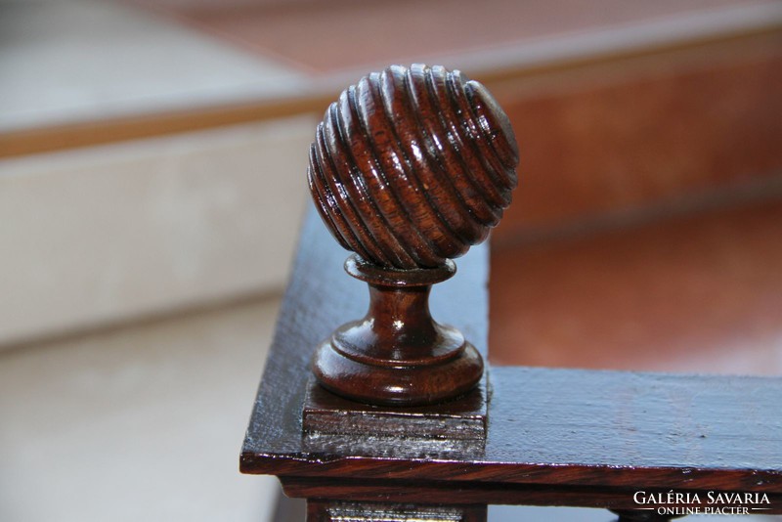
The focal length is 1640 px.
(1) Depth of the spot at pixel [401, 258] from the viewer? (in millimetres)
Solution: I'd estimate 439 millimetres.
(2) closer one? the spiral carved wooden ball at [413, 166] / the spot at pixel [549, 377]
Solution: That would be the spiral carved wooden ball at [413, 166].
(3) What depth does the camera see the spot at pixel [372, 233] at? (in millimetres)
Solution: Roughly 434 millimetres.
